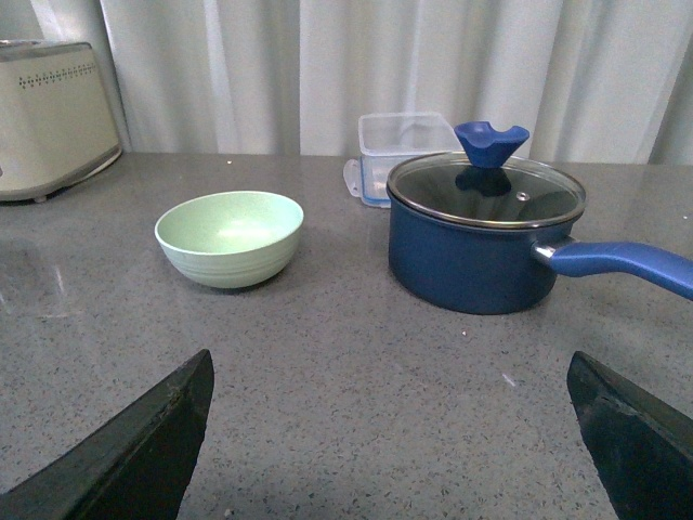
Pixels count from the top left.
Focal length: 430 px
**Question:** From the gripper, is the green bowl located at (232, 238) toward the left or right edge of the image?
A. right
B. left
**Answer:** B

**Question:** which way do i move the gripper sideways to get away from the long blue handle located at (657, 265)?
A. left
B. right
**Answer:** A

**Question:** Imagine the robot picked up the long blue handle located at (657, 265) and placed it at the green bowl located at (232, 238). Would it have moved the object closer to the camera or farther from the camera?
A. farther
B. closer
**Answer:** A

